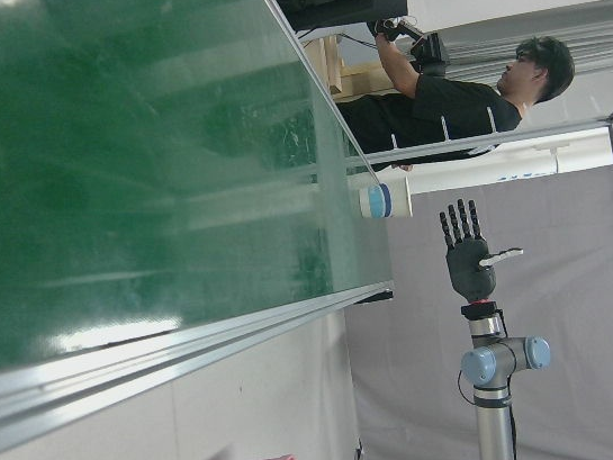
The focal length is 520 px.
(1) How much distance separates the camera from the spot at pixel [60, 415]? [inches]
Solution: 5.7 inches
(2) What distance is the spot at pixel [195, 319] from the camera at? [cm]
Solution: 22.8 centimeters
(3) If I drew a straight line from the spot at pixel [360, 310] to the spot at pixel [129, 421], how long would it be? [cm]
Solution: 122.7 centimeters
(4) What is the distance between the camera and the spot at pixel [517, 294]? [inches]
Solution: 62.1 inches
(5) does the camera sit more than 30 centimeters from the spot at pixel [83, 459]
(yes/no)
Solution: Yes
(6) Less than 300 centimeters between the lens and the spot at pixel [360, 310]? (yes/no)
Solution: Yes
